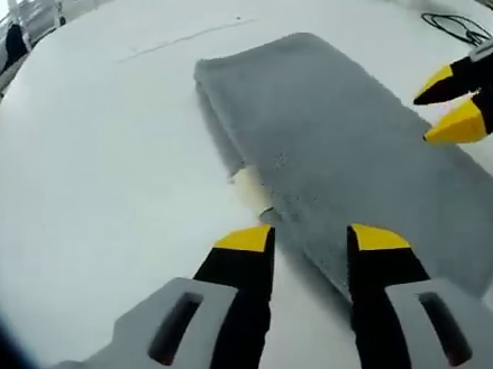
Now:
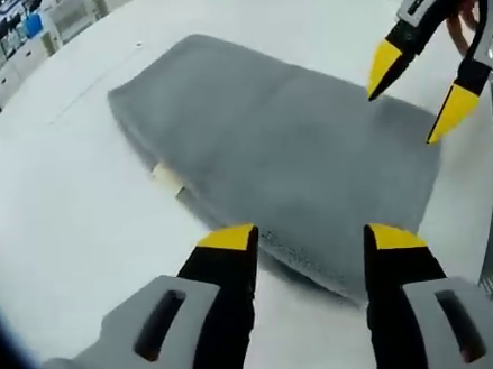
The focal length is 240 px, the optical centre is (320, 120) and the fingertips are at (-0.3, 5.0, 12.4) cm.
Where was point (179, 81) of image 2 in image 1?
[282, 76]
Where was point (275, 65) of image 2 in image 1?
[381, 92]
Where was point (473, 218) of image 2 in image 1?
out of view
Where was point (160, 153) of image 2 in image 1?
[245, 149]
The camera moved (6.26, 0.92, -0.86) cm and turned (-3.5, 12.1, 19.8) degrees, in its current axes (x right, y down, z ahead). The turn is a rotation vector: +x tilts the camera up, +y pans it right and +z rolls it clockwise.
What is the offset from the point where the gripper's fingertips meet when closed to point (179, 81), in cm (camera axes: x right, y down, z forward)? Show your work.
Same point in image 1: (282, 76)
Lens distortion: too large to triangulate
Depth by eye ~ 26.7 cm
Right of the camera ~ -18.3 cm
Down from the camera ~ -5.0 cm
From the fingertips = (right, down, depth) - fingertips = (-18.3, -5.0, 26.7) - (-0.3, 5.0, 12.4) = (-18.0, -10.0, 14.3) cm
If I closed now, would that point be between the fingertips? no
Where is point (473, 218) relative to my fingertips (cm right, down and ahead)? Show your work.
Same point in image 1: out of view, so can't triangulate
Depth by eye ~ 15.9 cm
Right of the camera ~ 12.9 cm
Down from the camera ~ 8.3 cm
From the fingertips = (right, down, depth) - fingertips = (12.9, 8.3, 15.9) - (-0.3, 5.0, 12.4) = (13.2, 3.3, 3.5) cm
If I closed now, would that point be between the fingertips? no
